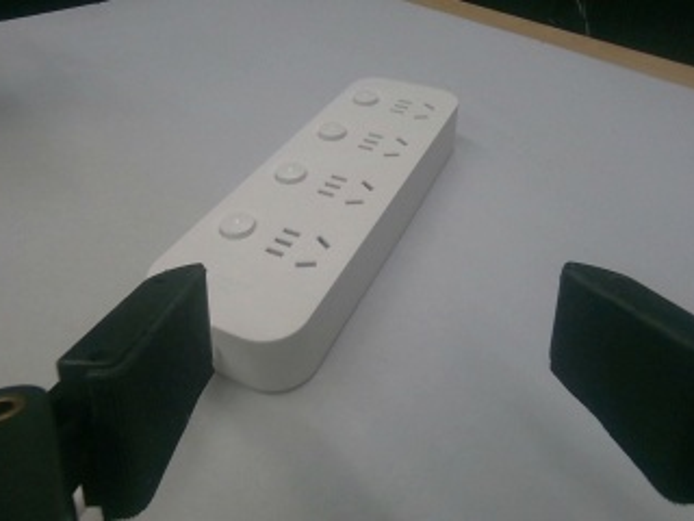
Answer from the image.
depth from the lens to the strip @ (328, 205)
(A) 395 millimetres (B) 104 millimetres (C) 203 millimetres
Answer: (C)
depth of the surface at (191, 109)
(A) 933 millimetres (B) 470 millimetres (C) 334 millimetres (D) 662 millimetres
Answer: (C)
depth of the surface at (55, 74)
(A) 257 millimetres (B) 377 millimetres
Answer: (B)
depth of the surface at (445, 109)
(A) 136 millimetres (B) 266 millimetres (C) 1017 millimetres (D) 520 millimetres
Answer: (B)
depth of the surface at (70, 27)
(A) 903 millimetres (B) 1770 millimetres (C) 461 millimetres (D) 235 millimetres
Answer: (C)
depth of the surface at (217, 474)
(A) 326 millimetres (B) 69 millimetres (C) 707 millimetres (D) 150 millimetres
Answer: (D)
